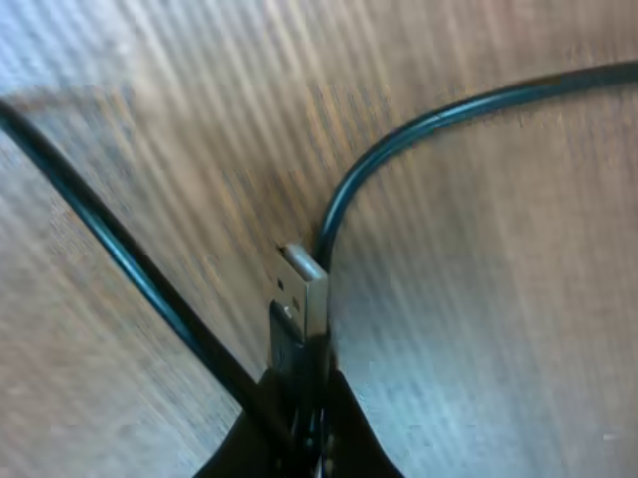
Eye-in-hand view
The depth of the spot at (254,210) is 8.4 cm.
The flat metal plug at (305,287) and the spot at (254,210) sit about 2.0 cm from each other.
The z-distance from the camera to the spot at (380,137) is 8.1 cm.
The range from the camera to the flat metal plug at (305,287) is 7.4 cm.
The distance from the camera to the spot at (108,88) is 7.4 cm.
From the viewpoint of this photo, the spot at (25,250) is 8.2 cm away.
